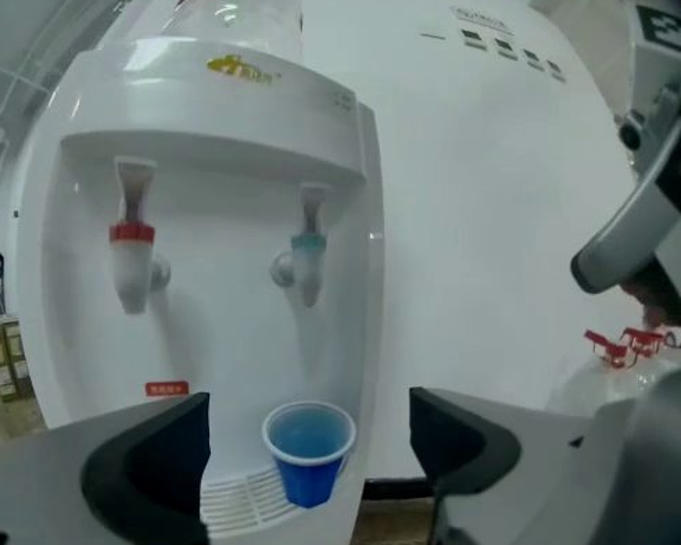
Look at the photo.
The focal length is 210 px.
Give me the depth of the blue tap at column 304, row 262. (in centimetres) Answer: roughly 14 centimetres
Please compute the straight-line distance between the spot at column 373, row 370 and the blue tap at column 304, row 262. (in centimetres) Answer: roughly 15 centimetres
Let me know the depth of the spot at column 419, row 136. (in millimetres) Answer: roughly 459 millimetres
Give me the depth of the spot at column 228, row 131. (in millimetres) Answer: roughly 117 millimetres
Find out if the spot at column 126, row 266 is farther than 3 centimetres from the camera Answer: yes
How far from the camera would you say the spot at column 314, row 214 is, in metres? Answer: roughly 0.14 metres
